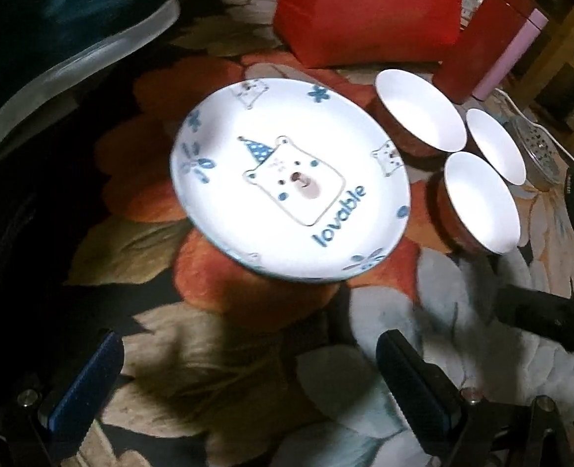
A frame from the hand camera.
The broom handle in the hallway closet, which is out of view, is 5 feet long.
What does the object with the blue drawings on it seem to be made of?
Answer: Glazed ceramic
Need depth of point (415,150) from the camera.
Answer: The depth is 27.4 cm.
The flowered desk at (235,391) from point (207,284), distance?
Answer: Straight line: 7.8 cm.
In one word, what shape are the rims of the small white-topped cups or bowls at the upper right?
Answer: Round
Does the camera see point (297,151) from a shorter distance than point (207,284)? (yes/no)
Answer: No
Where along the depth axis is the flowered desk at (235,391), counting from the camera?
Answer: 18.3 cm.
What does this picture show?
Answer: A gripper reaches over a flower-patterned surface that holds a white plate with blue drawings, several small white-topped cups or bowls, and some red objects.
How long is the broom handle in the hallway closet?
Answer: 5 feet
